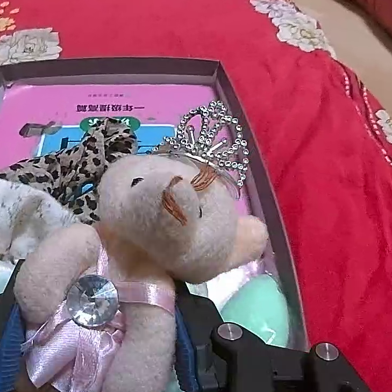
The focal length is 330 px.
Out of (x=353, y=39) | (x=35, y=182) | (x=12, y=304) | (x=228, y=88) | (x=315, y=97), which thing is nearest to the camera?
(x=12, y=304)

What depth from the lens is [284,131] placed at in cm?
29.8

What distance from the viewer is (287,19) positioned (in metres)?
0.471

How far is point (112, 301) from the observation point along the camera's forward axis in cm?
9.0

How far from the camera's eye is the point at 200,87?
32.0 cm

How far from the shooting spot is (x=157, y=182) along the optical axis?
0.091 m

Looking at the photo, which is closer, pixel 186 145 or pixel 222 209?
pixel 222 209

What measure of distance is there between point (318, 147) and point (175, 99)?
14.1cm

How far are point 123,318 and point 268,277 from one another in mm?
111

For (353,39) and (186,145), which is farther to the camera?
(353,39)

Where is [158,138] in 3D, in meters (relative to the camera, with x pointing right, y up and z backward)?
(-0.031, 0.047, -0.272)

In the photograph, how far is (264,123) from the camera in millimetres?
305

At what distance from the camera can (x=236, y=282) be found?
18.6 centimetres

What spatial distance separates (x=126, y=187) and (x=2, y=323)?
5.3cm

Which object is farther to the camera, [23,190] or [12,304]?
[23,190]

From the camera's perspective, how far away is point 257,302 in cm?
16.3

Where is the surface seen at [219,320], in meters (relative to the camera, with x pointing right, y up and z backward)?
(0.008, -0.036, -0.093)

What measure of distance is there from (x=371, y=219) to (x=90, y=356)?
0.800ft

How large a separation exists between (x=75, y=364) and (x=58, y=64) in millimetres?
286

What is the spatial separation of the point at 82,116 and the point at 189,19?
0.265m

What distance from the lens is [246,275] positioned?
193mm

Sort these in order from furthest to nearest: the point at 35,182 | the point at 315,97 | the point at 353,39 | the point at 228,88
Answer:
the point at 353,39
the point at 315,97
the point at 228,88
the point at 35,182

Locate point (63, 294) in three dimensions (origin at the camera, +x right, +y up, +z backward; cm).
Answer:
(-3.7, -3.0, -8.8)
